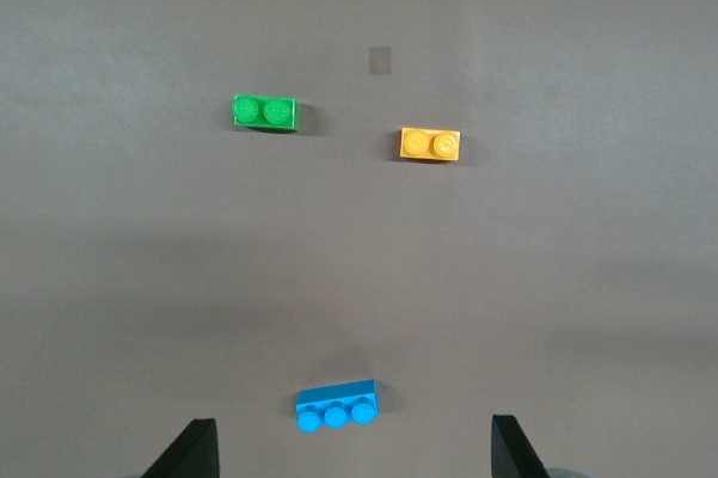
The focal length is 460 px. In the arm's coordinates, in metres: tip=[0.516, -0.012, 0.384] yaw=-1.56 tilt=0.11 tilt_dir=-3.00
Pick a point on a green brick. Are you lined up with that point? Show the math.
Green brick: at (258, 112)
Going straight down, the gripper lands at: (372, 238)
Error right in the image ≈ -0.113 m
Error up in the image ≈ 0.142 m
Image right, in the arm's axes = (cos(yaw), sin(yaw)) = (cos(-1.56), sin(-1.56)) = (0.011, -1.000)
Image up, in the arm's axes = (-sin(yaw), cos(yaw)) = (1.000, 0.011)
Move = error right × image right + error up × image up = -0.113 × (0.011, -1.000) + 0.142 × (1.000, 0.011) = (0.141, 0.115) m
New position = tip + move = (0.516, -0.012) + (0.141, 0.115) = (0.657, 0.103) m
Distance to move = √(0.141² + 0.115²) = 0.182 m
Lined up (within 0.02 m)? 0.182 ≥ 0.02, so no
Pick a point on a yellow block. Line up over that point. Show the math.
Yellow block: at (421, 143)
Going straight down, the gripper lands at: (372, 238)
Error right in the image ≈ 0.054 m
Error up in the image ≈ 0.107 m
Image right, in the arm's axes = (cos(yaw), sin(yaw)) = (cos(-1.56), sin(-1.56)) = (0.011, -1.000)
Image up, in the arm's axes = (-sin(yaw), cos(yaw)) = (1.000, 0.011)
Move = error right × image right + error up × image up = 0.054 × (0.011, -1.000) + 0.107 × (1.000, 0.011) = (0.108, -0.053) m
New position = tip + move = (0.516, -0.012) + (0.108, -0.053) = (0.624, -0.065) m
Distance to move = √(0.108² + (-0.053)²) = 0.120 m
Lined up already (within 0.02 m)? 0.120 ≥ 0.02, so no
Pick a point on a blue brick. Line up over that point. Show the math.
Blue brick: at (336, 405)
Going straight down, the gripper lands at: (372, 238)
Error right in the image ≈ -0.047 m
Error up in the image ≈ -0.192 m
Image right, in the arm's axes = (cos(yaw), sin(yaw)) = (cos(-1.56), sin(-1.56)) = (0.011, -1.000)
Image up, in the arm's axes = (-sin(yaw), cos(yaw)) = (1.000, 0.011)
Move = error right × image right + error up × image up = -0.047 × (0.011, -1.000) + (-0.192) × (1.000, 0.011) = (-0.193, 0.045) m
New position = tip + move = (0.516, -0.012) + (-0.193, 0.045) = (0.323, 0.033) m
Distance to move = √((-0.193)² + 0.045²) = 0.198 m
Lined up already (within 0.02 m)? 0.198 ≥ 0.02, so no
